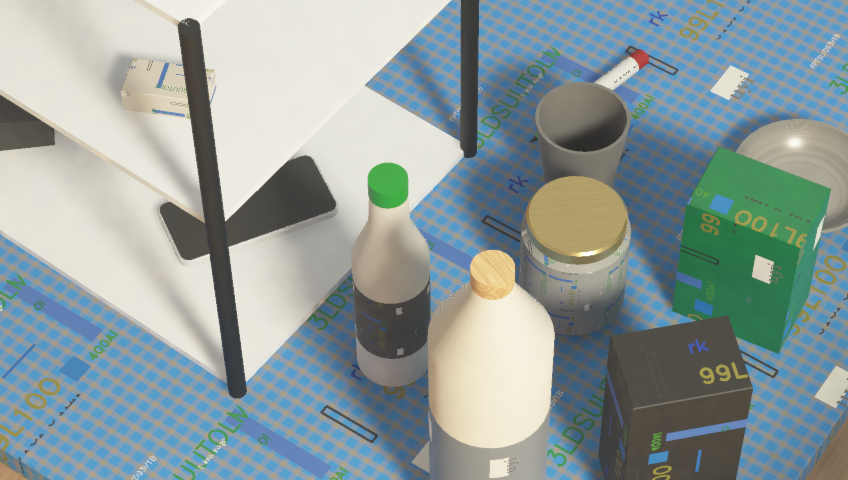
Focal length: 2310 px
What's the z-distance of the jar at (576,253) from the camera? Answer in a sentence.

The camera depth at the jar at (576,253) is 1.8 metres.

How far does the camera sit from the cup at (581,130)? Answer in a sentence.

From the look of it, the cup at (581,130) is 2.0 metres from the camera.

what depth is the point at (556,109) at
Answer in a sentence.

The distance between the lens and the point at (556,109) is 1.9 metres.

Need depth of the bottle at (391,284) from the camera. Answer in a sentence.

The z-distance from the camera to the bottle at (391,284) is 1.7 metres.

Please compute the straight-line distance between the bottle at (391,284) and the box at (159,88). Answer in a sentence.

The estimated distance from the box at (159,88) to the bottle at (391,284) is 0.2 metres.

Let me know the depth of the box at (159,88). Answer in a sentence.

From the viewpoint of this photo, the box at (159,88) is 1.7 metres away.

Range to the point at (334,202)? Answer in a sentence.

The z-distance from the camera to the point at (334,202) is 1.9 metres.

